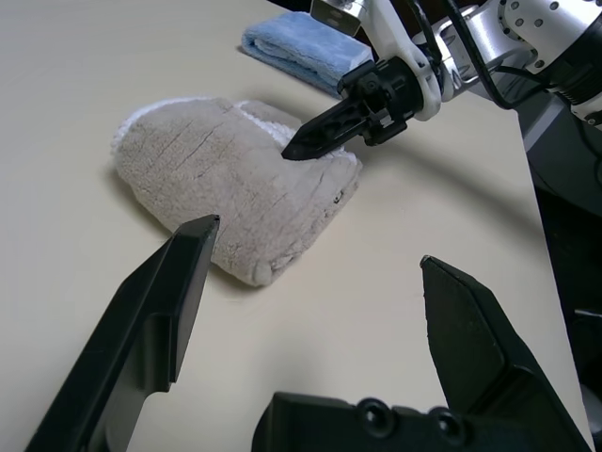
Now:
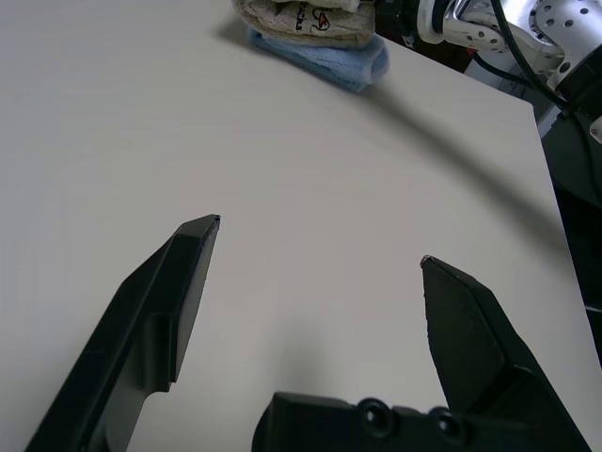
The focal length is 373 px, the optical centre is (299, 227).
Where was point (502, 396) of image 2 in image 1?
on the gripper
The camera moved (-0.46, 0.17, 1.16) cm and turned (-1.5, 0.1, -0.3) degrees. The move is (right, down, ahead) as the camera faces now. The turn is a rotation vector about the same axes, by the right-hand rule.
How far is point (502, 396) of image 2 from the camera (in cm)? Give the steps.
Match in image 1: it moves with the camera, so can't triangulate
Estimated depth ≈ 8.2 cm
